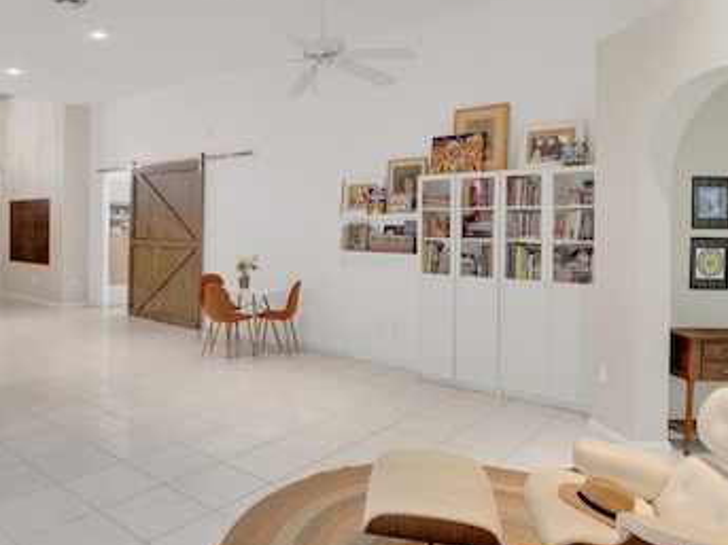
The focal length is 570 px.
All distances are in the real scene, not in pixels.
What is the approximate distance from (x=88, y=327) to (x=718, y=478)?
7.37m

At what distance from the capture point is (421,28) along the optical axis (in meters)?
5.85

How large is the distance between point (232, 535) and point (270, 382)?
271 cm

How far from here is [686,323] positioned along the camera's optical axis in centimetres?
471

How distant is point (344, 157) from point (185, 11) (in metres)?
2.34

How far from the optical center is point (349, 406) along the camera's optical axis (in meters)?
4.96

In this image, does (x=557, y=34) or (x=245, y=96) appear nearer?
(x=557, y=34)

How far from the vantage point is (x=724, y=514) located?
2495 millimetres

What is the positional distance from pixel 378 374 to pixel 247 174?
3124 mm

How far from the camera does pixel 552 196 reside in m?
4.98

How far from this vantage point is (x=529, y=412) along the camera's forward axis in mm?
5026

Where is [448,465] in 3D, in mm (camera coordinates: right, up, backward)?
(366, -900, -2928)

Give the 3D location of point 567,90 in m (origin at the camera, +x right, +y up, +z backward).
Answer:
(1.70, 1.60, -5.14)

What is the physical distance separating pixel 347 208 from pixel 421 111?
1.33 metres

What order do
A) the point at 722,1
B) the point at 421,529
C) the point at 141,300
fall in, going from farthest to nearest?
the point at 141,300 > the point at 722,1 > the point at 421,529

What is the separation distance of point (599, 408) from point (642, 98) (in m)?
2.20

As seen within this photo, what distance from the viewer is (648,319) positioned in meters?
4.25

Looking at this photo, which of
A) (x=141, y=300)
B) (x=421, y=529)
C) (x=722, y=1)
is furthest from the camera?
(x=141, y=300)

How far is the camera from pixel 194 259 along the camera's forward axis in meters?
7.96

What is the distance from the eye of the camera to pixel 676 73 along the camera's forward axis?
3802mm

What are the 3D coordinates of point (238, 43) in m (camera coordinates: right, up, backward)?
(-1.44, 2.61, -6.11)

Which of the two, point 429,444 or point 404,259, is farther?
point 404,259

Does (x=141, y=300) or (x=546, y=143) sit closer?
(x=546, y=143)
